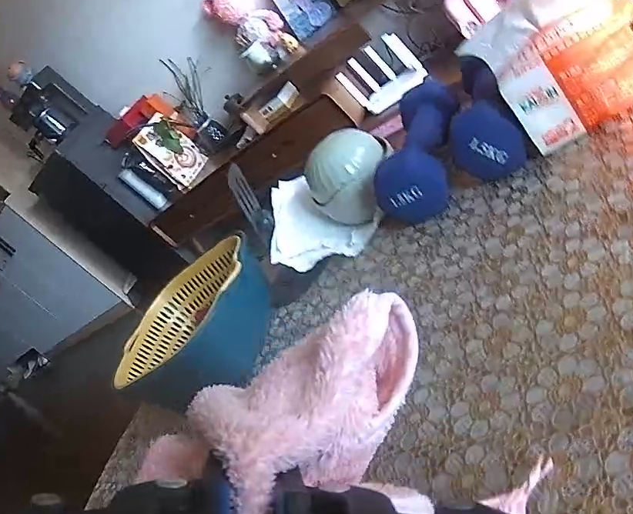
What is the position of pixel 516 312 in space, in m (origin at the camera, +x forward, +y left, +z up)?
(0.323, -0.118, -0.030)

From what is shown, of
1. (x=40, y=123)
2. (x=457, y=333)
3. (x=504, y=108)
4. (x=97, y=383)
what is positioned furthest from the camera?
(x=97, y=383)

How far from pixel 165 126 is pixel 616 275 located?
2285 mm

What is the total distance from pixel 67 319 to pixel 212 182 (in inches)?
72.25

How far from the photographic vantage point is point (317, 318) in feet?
1.60

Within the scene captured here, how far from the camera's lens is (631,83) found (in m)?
0.35

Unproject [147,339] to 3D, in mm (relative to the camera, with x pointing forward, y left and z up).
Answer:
(585, 178, -86)

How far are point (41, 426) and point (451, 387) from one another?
3300 mm

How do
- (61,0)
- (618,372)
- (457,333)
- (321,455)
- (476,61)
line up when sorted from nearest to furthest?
(321,455) → (618,372) → (457,333) → (476,61) → (61,0)

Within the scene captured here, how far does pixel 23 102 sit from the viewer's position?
2442 millimetres

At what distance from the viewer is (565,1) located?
0.35m

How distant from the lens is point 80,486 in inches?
78.64

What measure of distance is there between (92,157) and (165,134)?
394 mm

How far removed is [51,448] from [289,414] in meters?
2.98

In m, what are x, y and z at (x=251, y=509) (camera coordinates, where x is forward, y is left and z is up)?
(0.113, 0.013, -0.053)

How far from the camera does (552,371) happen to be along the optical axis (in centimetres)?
27.2

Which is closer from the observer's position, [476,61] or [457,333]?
[457,333]

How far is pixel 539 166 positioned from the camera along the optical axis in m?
0.40

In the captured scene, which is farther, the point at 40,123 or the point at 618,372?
the point at 40,123

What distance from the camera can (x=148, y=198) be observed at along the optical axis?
2510 millimetres

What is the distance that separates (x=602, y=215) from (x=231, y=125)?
6.927 feet

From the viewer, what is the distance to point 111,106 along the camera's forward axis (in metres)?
2.52

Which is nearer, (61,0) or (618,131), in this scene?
(618,131)
